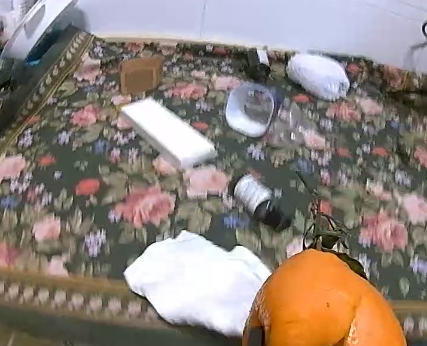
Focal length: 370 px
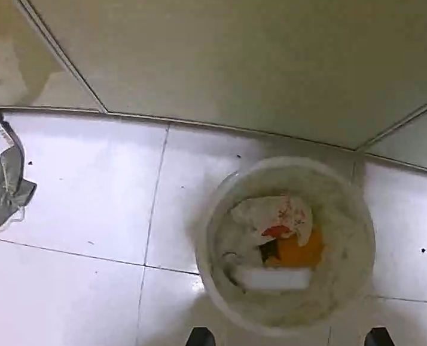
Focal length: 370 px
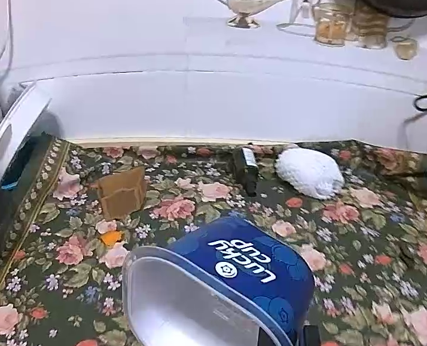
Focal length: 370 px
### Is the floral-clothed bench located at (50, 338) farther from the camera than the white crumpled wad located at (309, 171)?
No.

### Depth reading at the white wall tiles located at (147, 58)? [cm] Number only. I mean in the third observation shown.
59.8

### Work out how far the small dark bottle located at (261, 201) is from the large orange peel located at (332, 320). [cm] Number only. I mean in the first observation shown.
28.2

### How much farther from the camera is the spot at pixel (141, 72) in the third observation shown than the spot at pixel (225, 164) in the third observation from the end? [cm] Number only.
17.5

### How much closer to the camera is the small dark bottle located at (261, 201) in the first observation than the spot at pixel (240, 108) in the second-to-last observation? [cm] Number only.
6.8

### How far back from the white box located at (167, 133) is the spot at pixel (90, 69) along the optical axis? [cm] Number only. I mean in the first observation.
16.9

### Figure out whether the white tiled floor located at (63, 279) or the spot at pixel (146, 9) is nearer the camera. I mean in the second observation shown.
spot at pixel (146, 9)

